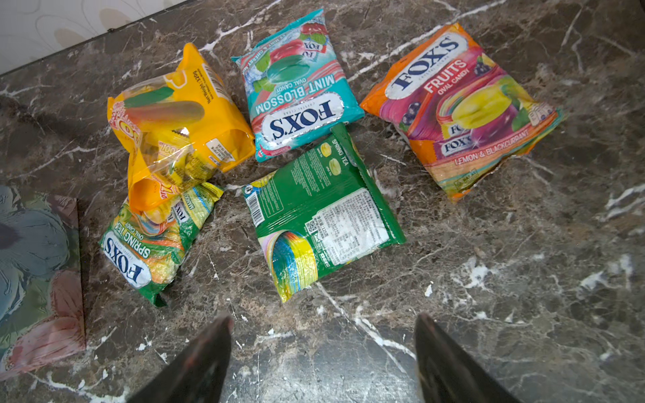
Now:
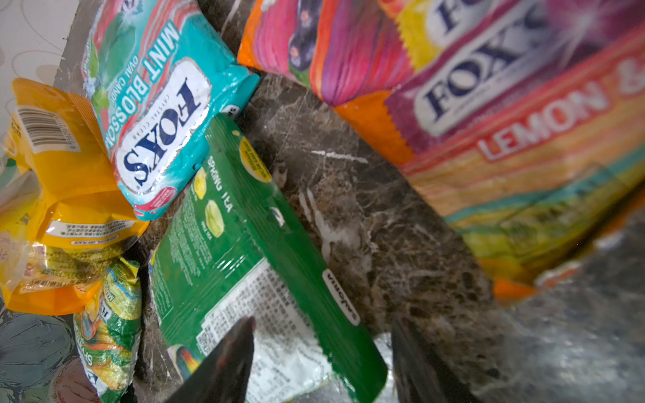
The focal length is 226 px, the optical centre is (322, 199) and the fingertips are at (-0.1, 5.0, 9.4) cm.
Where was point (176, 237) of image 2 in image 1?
[300, 171]
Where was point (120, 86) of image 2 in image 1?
[288, 87]
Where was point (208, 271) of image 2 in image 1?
[327, 189]
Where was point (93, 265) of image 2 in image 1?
[191, 180]
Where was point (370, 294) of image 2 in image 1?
[396, 217]
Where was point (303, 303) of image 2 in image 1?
[379, 207]
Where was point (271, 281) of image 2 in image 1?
[364, 197]
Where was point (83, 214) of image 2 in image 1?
[229, 141]
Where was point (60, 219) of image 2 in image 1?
[220, 139]
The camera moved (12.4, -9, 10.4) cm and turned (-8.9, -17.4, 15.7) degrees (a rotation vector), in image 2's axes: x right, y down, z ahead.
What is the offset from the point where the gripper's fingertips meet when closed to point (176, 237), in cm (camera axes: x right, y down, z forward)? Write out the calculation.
Match in image 1: (300, 171)
Lens distortion: small
Corrected for the turn = (300, 171) rotated by (8.9, 17.4, -15.7) degrees = (357, 132)
Shift in x = 357 - 176 = 181 px
Pixels from centre = 357 - 322 = 35 px
Depth = (focal length × move right - pixels from centre × move ahead) / shift = (226 × 12.4 - 35 × 10.4) / 181 = (2802.4 - 364) / 181 = 2438.4 / 181 = 13.5 cm
Right of the camera ≈ -8.8 cm
Down from the camera ≈ 2.1 cm
Offset = (right, down, depth) - fingertips = (-8.8, 2.1, 13.5) - (-0.1, 5.0, 9.4) = (-8.7, -2.9, 4.1) cm
Would the fingertips close on that exact spot? no
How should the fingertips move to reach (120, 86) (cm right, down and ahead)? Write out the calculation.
Match in image 1: (288, 87)
Lens distortion: small
Corrected for the turn = (288, 87) rotated by (8.9, 17.4, -15.7) degrees = (320, 48)
Shift in x = 320 - 120 = 200 px
Pixels from centre = 320 - 322 = -2 px
Depth = (focal length × move right - pixels from centre × move ahead) / shift = (226 × 12.4 - (-2) × 10.4) / 200 = (2802.4 - (-20.8)) / 200 = 2823.2 / 200 = 14.1 cm
Right of the camera ≈ -12.6 cm
Down from the camera ≈ -6.6 cm
Offset = (right, down, depth) - fingertips = (-12.6, -6.6, 14.1) - (-0.1, 5.0, 9.4) = (-12.5, -11.6, 4.7) cm
Would the fingertips close on that exact spot? no
